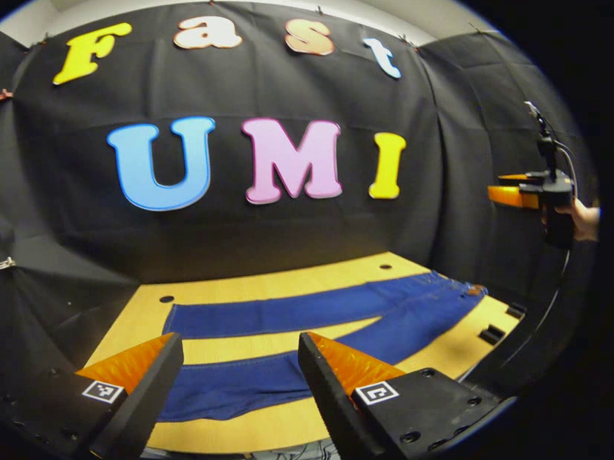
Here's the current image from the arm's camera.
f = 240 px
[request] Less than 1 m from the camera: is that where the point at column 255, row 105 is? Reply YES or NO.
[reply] YES
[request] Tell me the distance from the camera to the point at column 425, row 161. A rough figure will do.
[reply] The point at column 425, row 161 sits about 1.07 m away.
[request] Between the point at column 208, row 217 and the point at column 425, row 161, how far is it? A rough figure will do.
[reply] Somewhere around 1.06 m.
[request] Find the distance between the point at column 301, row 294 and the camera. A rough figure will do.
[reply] I'd estimate 0.74 m.
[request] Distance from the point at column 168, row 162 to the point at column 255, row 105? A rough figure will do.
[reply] The distance is about 0.34 m.
